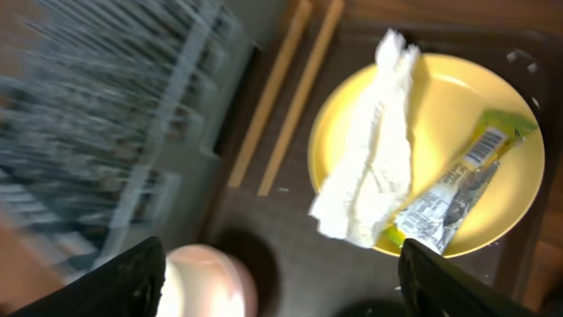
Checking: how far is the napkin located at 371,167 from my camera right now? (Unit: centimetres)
27.6 cm

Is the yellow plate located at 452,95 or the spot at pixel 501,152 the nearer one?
The spot at pixel 501,152

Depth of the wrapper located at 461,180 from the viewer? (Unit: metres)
0.229 m

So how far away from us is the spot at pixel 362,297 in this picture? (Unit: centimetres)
26.5 cm

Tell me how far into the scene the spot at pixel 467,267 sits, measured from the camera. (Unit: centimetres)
23.7 cm

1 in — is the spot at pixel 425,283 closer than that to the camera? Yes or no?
No

